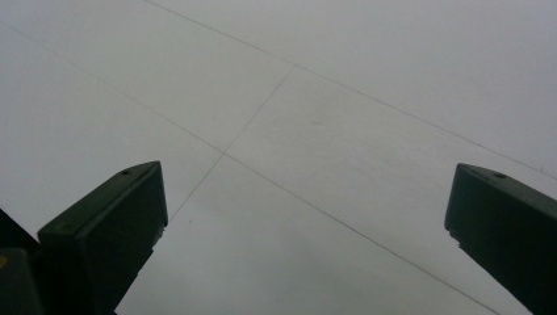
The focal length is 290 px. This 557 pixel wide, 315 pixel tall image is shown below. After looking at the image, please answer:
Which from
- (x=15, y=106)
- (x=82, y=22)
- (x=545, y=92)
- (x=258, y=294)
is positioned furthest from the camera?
(x=82, y=22)

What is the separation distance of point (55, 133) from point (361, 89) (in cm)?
23.1

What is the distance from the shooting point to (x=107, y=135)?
208 millimetres

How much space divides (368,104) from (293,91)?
5.6 centimetres

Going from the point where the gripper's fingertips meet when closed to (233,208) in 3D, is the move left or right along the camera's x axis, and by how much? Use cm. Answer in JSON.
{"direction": "left", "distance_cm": 3.7}

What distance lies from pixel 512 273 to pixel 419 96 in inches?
6.44

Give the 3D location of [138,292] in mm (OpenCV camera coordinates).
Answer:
(-79, 77, 161)

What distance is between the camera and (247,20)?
255 millimetres

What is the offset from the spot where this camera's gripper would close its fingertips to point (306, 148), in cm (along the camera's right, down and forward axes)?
(1.1, -1.2, 8.2)

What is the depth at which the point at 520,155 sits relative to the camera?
184 millimetres

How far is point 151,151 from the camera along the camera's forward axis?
200mm

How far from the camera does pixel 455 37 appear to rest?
0.759ft

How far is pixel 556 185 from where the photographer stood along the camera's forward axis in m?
0.174

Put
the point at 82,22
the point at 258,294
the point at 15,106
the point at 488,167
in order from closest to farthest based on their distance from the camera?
1. the point at 258,294
2. the point at 488,167
3. the point at 15,106
4. the point at 82,22

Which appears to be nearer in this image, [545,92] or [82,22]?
[545,92]

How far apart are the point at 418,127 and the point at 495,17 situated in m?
0.136

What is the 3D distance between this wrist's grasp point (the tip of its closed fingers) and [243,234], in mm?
78

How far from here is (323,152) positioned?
0.632 feet

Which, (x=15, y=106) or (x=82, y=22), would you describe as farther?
(x=82, y=22)

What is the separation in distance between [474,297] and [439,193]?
0.191 feet

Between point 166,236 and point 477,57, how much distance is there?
0.262m

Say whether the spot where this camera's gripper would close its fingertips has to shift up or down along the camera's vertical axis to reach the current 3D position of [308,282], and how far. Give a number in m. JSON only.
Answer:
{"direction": "down", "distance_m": 0.064}

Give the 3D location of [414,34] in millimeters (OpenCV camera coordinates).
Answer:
(113, -102, 235)

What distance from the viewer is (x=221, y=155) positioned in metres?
0.196

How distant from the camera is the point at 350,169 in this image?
18.6cm

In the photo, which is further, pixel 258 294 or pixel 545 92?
pixel 545 92

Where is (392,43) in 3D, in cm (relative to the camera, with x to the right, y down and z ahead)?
(9.3, -9.3, 23.2)
